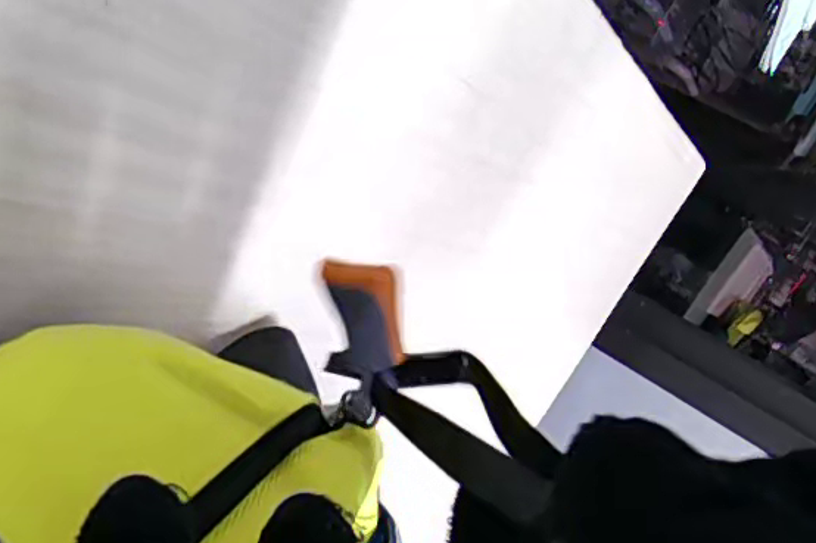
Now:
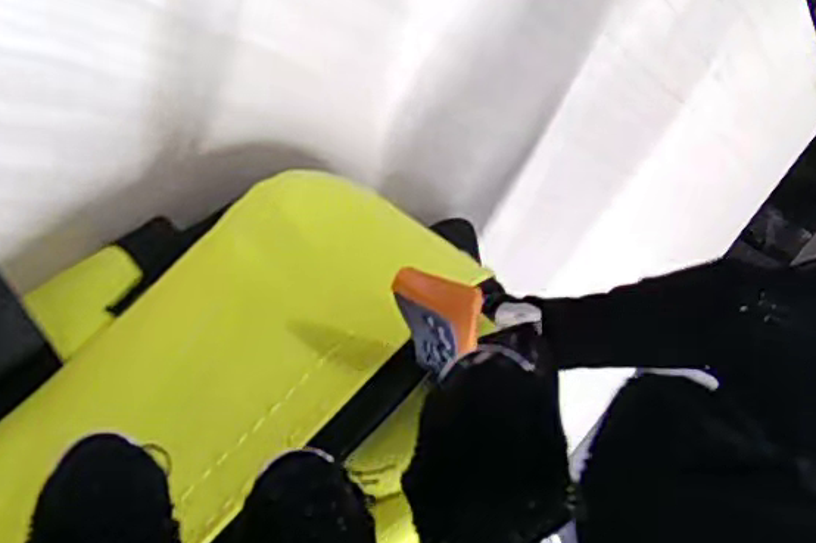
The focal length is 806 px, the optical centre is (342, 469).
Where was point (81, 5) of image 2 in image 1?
out of view
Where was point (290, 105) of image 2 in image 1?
[28, 245]
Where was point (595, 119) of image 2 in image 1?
[424, 209]
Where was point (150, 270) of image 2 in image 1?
out of view
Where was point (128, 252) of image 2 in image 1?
out of view
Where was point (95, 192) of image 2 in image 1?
out of view
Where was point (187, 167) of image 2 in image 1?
out of view
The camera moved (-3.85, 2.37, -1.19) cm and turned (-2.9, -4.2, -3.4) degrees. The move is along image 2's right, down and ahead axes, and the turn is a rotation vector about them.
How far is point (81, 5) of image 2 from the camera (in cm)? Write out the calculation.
In image 1: out of view, so can't triangulate
Depth by eye ≈ 13.0 cm
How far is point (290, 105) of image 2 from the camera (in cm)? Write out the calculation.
In image 1: (28, 245)
Lens distortion: small
Without the rotation = (28, 245) rotated by (2.9, 4.2, 3.4) degrees = (105, 190)
Shift in x = 105 - 290 = -185 px
Pixels from centre = 105 - 342 = -237 px
Depth = (focal length * move right - pixels from centre * move ahead) / shift = (806 * (-3.85) - (-237) * (-1.19)) / (-185) = (-3103.1 - 282.03) / (-185) = -3385.13 / (-185) = 18.3 cm
